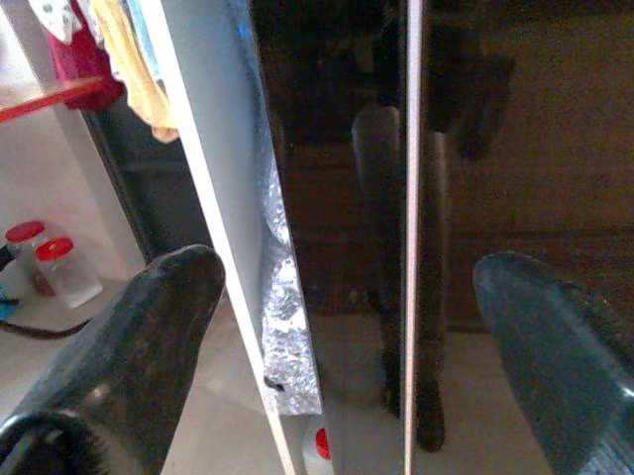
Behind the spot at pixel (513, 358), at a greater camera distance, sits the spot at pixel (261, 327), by 388 millimetres.
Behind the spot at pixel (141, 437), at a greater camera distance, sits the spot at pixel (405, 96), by 73 millimetres.
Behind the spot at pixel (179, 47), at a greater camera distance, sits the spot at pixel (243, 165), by 106 millimetres.
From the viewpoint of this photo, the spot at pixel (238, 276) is 423 millimetres away.
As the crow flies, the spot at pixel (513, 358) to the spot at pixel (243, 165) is 359 millimetres.
